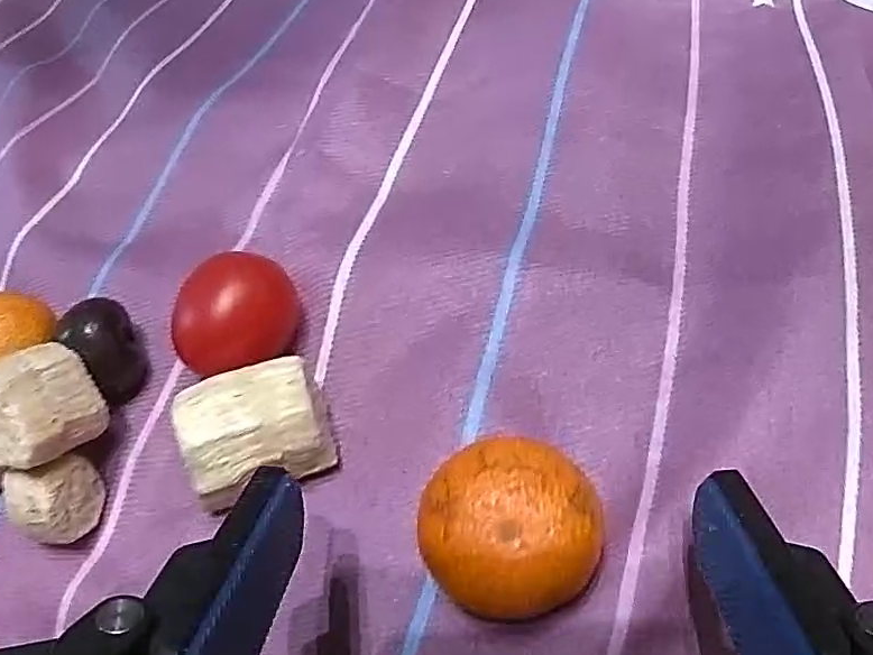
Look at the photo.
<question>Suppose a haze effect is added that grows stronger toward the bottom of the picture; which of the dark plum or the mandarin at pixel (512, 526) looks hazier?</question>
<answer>The mandarin</answer>
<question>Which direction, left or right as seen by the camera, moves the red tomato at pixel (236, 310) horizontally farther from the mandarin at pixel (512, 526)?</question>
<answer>Left</answer>
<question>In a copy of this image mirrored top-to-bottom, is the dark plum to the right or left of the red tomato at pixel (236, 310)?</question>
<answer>Left</answer>
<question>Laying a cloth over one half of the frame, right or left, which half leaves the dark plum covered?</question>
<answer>Left</answer>
